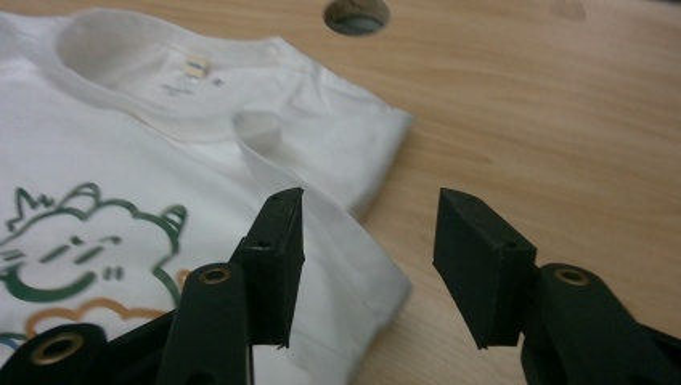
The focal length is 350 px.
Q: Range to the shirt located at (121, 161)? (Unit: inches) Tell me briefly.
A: The depth is 7.9 in.
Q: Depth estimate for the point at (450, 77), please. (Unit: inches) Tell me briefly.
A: Estimated at 8.9 in.
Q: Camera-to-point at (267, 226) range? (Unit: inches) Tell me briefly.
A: Close to 3.1 in.
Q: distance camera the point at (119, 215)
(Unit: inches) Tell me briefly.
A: The point at (119, 215) sits about 7.3 in away.
